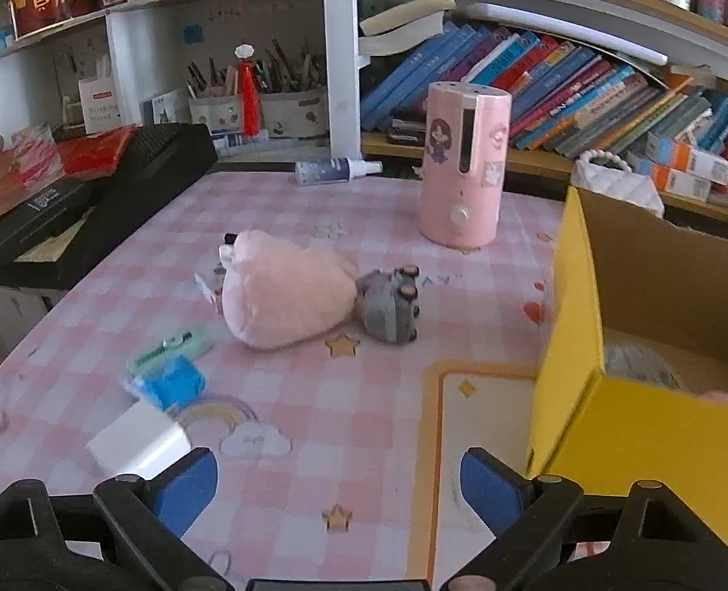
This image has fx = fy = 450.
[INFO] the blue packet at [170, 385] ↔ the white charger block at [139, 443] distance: 55 millimeters
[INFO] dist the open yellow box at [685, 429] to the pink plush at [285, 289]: 251 millimeters
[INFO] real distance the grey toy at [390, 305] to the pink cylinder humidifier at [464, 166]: 178 millimeters
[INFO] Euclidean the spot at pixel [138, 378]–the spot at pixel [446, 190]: 327 millimeters
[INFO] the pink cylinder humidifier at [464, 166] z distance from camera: 420 millimeters
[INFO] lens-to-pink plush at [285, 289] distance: 309 millimeters
